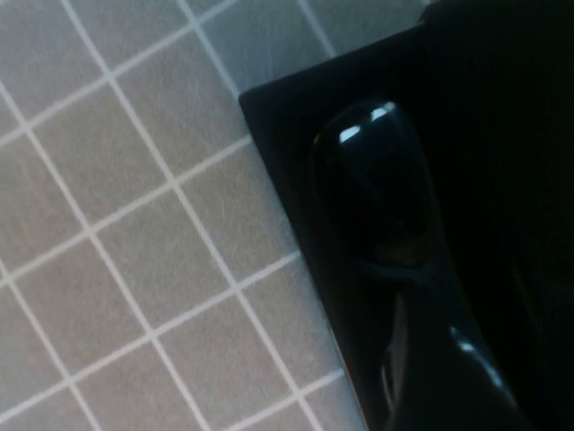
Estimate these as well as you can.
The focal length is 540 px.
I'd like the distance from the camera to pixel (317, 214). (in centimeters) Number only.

19

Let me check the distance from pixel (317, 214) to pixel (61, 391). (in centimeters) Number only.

12

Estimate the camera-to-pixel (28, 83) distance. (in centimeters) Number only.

21

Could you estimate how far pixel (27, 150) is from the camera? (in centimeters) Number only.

21

